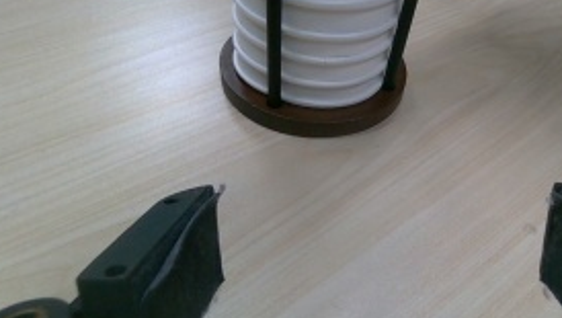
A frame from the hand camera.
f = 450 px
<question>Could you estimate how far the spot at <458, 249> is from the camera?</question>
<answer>18.6 cm</answer>
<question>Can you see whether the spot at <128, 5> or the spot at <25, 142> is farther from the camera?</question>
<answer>The spot at <128, 5></answer>
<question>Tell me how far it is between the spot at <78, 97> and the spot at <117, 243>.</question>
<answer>19.5 cm</answer>
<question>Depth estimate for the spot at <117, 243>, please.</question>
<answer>7.8 cm</answer>
